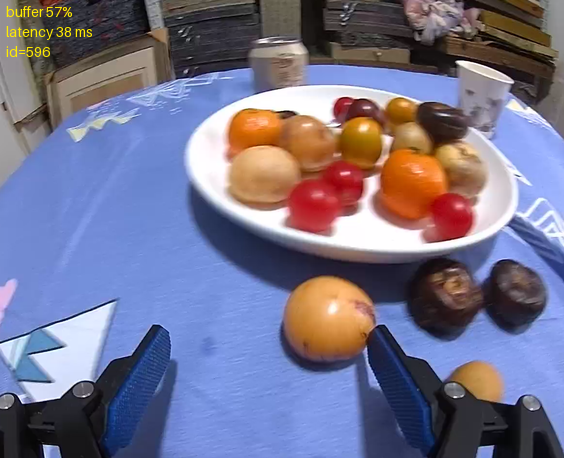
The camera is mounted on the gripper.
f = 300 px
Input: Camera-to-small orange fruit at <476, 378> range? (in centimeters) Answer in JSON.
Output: {"result_cm": 9.2}
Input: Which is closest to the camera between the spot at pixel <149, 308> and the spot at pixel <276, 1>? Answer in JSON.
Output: {"result": "spot at pixel <149, 308>"}
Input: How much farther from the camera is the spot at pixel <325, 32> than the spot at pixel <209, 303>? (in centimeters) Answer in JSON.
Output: {"result_cm": 94.8}
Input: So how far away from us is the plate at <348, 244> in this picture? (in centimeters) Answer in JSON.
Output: {"result_cm": 12.8}
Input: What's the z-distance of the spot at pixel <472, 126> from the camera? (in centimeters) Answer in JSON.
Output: {"result_cm": 29.6}
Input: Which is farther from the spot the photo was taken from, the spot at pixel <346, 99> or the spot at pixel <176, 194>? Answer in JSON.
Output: {"result": "spot at pixel <346, 99>"}
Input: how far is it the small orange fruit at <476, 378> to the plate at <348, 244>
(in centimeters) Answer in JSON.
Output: {"result_cm": 8.3}
